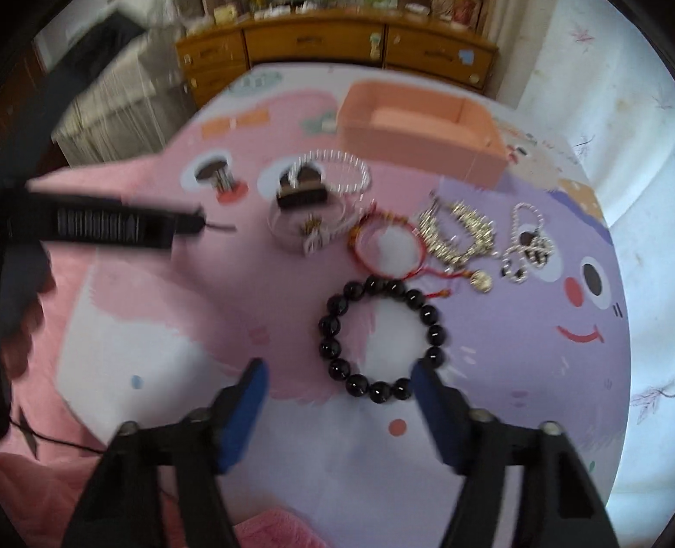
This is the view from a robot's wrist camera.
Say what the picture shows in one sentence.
A black gripper is held over a cartoon-patterned table with assorted bracelets and a peach-coloured box on it.

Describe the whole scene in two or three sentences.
Several bracelets and other pieces of jewelry lie on a table covered with a pastel cartoon design, near an open peach-coloured box. A black gripper reaches in from the bottom edge, and another dark device is at the left with part of a hand near it. Wooden drawers stand in the background, with a pale curtain on the right.

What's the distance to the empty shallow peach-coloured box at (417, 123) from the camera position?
29.4 centimeters

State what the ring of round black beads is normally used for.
Wearing on the wrist as jewelry

